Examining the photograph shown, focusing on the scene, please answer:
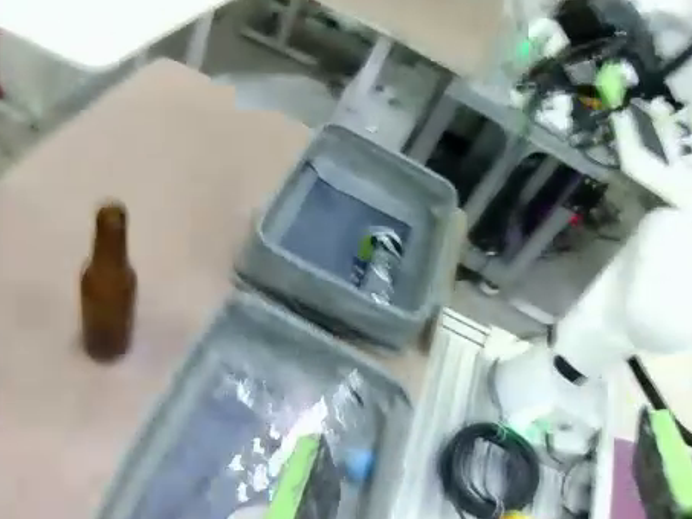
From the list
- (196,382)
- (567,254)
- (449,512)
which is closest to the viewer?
(196,382)

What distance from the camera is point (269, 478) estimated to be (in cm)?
49.6

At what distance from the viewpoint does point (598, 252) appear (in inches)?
107.13

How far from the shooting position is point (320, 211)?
76.5 centimetres

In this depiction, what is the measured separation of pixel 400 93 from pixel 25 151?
4.675 ft

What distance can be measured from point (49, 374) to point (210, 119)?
47.3 centimetres

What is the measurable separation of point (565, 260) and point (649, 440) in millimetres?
2635

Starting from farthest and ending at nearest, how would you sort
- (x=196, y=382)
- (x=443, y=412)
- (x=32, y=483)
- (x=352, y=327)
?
(x=443, y=412) → (x=352, y=327) → (x=196, y=382) → (x=32, y=483)

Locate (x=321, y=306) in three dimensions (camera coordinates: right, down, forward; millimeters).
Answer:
(-27, 51, 606)

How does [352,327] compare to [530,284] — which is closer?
[352,327]

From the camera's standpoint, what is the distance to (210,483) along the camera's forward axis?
0.47 meters

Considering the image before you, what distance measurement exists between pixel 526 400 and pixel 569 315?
14.7 centimetres

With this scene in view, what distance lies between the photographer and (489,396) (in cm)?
84.2

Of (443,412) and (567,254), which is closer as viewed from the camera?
(443,412)

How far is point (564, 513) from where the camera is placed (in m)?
0.74

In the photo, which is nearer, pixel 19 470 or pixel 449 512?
pixel 19 470

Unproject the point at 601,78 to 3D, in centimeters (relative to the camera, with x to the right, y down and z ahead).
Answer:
(21.3, -15.6, 41.8)

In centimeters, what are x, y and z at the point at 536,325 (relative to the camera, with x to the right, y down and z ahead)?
(77.5, 26.7, 215.1)

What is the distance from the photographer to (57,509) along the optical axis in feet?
1.33

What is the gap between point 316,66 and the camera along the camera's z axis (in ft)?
9.20

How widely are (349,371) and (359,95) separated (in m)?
1.46

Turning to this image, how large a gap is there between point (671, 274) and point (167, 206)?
2.025 ft

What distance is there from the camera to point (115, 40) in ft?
2.92
